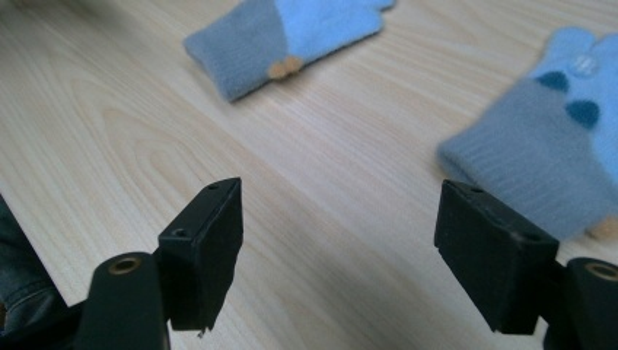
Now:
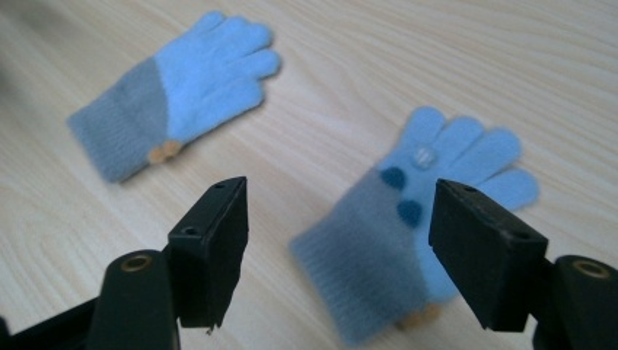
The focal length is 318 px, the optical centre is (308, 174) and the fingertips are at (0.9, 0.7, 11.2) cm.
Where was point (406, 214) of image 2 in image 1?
[580, 113]
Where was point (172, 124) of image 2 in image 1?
[292, 43]
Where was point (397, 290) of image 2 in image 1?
[582, 193]
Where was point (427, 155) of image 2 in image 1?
[589, 61]
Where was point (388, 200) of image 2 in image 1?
[552, 102]
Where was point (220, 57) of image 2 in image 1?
out of view
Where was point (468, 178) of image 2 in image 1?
out of view
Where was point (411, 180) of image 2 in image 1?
[574, 85]
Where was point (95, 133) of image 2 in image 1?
[215, 48]
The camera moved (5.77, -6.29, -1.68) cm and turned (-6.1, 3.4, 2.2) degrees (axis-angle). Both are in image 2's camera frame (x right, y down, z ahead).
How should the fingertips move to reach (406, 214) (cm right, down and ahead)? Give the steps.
Match in image 1: (580, 113)
Lens distortion: small
Without the rotation = (580, 113) rotated by (6.1, -3.4, -2.2) degrees = (553, 71)
Shift in x = 553 − 406 = 147 px
Pixels from centre = 553 − 308 = 245 px
Depth = (focal length × move right − pixels from centre × move ahead) / shift = (318 × 5.77 − 245 × (-1.68)) / 147 = (1834.86 − (-411.6)) / 147 = 2246.46 / 147 = 15.3 cm
Right of the camera = (x − centre x) × depth / focal length = (406 − 308) × 15.3 / 318 = 4.7 cm
Down from the camera = (y − centre y) × depth / focal length = (214 − 174) × 15.3 / 318 = 1.9 cm
From the fingertips = (right, down, depth) − fingertips = (4.7, 1.9, 15.3) − (0.9, 0.7, 11.2) = (3.8, 1.2, 4.1) cm
Between the fingers? no
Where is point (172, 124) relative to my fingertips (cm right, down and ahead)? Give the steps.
Match in image 1: (292, 43)
Lens distortion: small
Without the rotation = (292, 43) rotated by (6.1, -3.4, -2.2) degrees = (266, 2)
Shift in y = 2 − 124 = -122 px
Pixels from centre = 2 − 174 = -172 px
Depth = (focal length × move down − pixels from centre × move ahead) / shift = (318 × (-6.29) − (-172) × (-1.68)) / (-122) = (-2000.22 − 288.96) / (-122) = -2289.18 / (-122) = 18.8 cm
Right of the camera = (x − centre x) × depth / focal length = (172 − 308) × 18.8 / 318 = -8.0 cm
Down from the camera = (y − centre y) × depth / focal length = (124 − 174) × 18.8 / 318 = -3.0 cm
From the fingertips = (right, down, depth) − fingertips = (-8.0, -3.0, 18.8) − (0.9, 0.7, 11.2) = (-8.9, -3.7, 7.6) cm
Between the fingers? no
